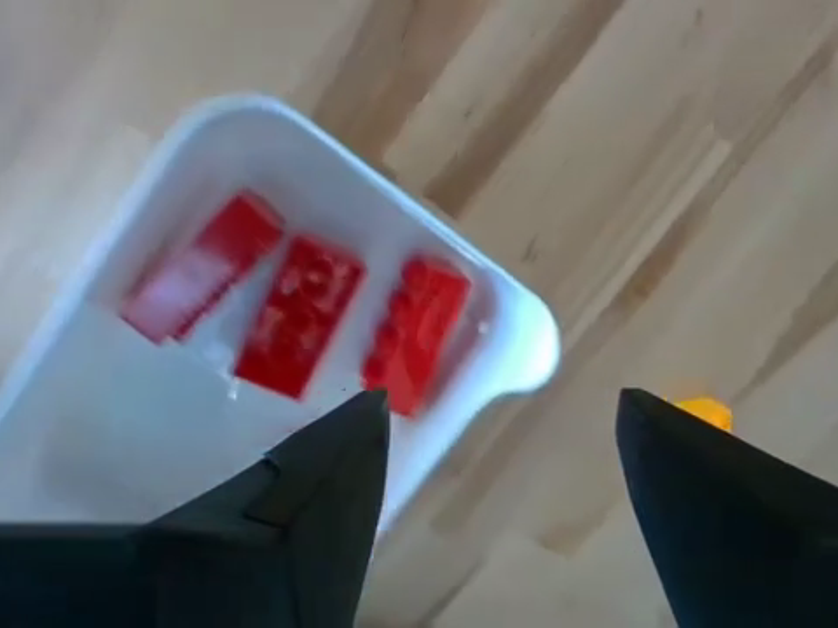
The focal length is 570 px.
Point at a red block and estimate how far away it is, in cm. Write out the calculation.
Pixel: (320, 278)
Endpoints: (268, 388), (333, 247)
Apparent span = sqrt((333 - 268)^2 + (388 - 247)^2) = 155 px
Physical span ≈ 6.5 cm
Distance from the camera = focal length * physical span / apparent span = 570 * 6.5 / 155 = 23.9 cm
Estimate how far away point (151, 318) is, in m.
0.211
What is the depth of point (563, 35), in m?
0.246
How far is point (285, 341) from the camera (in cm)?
23.3
